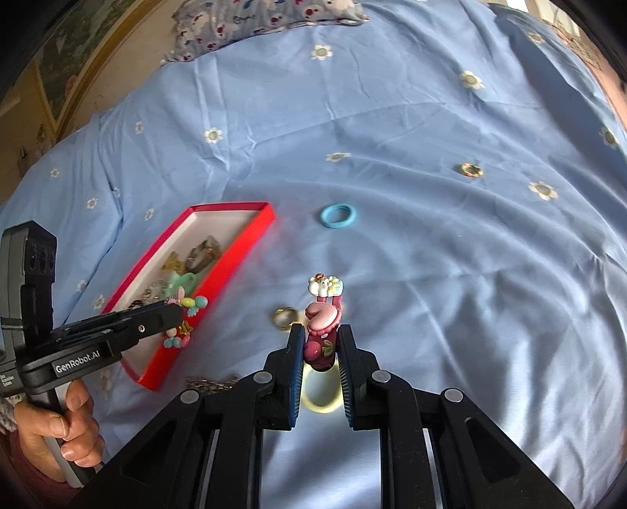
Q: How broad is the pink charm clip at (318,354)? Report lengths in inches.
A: 0.6
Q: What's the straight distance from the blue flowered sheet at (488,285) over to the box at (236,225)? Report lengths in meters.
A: 0.340
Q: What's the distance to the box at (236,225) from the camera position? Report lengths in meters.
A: 0.355
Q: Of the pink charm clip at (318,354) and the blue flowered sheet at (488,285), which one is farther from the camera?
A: blue flowered sheet
